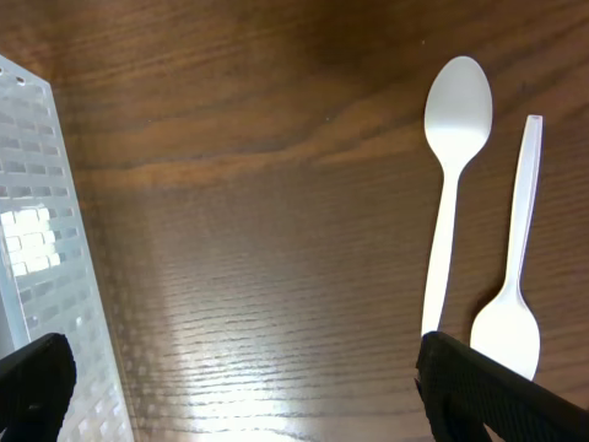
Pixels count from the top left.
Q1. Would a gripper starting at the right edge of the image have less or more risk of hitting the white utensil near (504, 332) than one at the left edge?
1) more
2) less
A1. 1

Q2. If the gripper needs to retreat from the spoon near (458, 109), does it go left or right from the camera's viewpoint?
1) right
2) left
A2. 2

